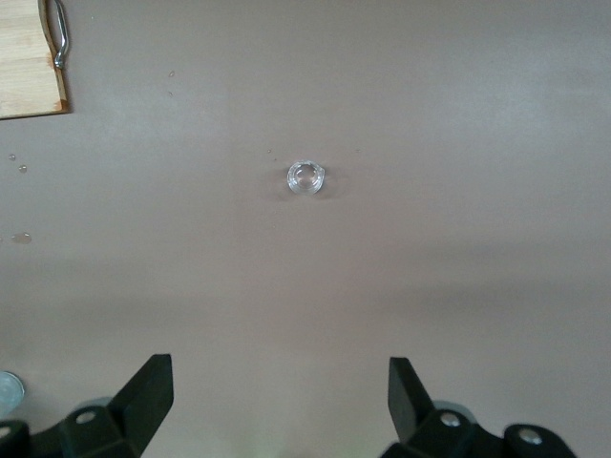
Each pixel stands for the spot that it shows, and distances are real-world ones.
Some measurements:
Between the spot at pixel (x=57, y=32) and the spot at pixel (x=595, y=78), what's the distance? 772 mm
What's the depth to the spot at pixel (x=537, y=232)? 566 mm
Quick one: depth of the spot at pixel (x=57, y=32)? 524 mm
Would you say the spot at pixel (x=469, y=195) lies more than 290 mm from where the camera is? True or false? true
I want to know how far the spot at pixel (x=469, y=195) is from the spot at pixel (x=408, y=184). 95 mm
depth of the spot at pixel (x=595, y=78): 524 mm
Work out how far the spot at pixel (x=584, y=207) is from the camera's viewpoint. 558 mm
